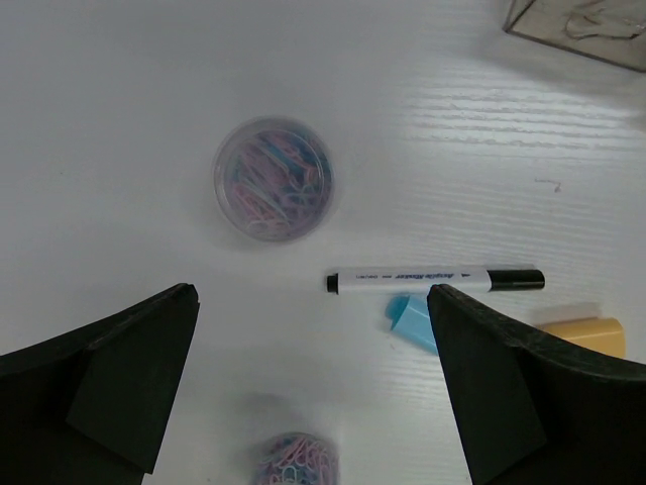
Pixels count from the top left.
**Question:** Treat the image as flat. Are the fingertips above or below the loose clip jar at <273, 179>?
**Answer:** The fingertips appear below the loose clip jar at <273, 179> in the image.

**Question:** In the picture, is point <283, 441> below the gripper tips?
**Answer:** Yes.

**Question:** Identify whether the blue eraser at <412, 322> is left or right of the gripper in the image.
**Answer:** That's right.

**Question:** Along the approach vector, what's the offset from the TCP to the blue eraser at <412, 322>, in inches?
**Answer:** Something like 1.0 inches.

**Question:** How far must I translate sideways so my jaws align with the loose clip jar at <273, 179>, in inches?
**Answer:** 0.7 inches left to line up with the loose clip jar at <273, 179>.

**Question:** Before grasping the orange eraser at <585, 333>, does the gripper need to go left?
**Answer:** No

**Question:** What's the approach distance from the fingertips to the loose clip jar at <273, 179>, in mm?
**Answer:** 59 millimetres ahead.

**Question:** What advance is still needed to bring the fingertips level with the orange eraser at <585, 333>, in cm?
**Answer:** 1.6 centimetres in the pointing direction.

